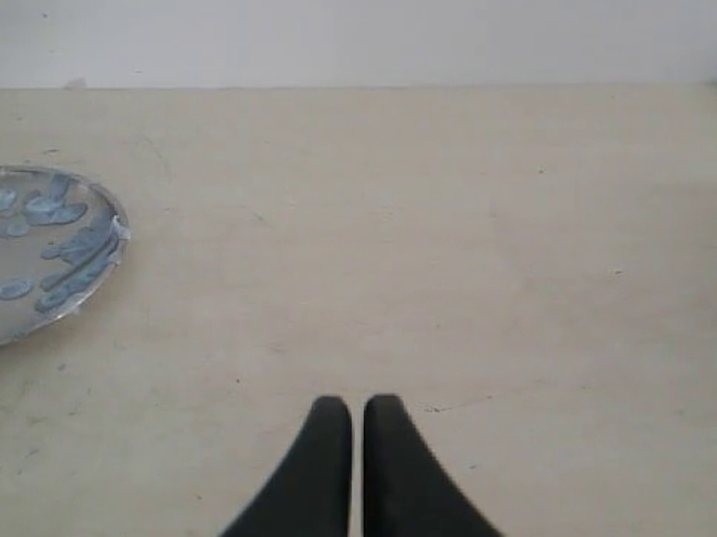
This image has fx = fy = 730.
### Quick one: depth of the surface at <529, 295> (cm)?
About 42.9 centimetres.

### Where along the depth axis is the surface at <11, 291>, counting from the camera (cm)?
It's 42.0 centimetres away.

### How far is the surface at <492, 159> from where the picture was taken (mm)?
The camera is 566 millimetres from the surface at <492, 159>.

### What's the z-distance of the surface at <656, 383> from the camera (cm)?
The camera is 37.4 centimetres from the surface at <656, 383>.

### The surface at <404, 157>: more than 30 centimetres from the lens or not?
yes

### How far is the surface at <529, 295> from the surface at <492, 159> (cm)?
Around 17.0 centimetres, point to point.

